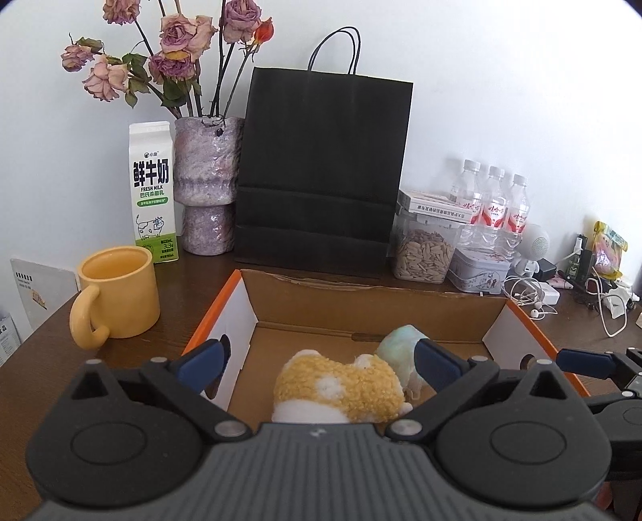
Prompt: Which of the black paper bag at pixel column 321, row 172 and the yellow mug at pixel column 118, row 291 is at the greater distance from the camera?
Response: The black paper bag

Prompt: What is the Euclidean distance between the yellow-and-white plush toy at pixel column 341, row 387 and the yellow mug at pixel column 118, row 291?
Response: 9.2 inches

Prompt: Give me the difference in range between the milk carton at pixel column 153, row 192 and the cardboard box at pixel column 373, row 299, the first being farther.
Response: 3.3 inches

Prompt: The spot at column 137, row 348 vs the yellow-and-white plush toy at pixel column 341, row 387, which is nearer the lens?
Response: The yellow-and-white plush toy at pixel column 341, row 387

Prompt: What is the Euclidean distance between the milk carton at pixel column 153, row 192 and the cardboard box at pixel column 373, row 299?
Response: 14.1 inches

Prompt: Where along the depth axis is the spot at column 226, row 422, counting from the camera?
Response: 2.4 inches

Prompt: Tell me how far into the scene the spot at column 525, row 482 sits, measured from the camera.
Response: 1.4 inches

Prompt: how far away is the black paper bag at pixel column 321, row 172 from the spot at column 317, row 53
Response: 9.5 inches

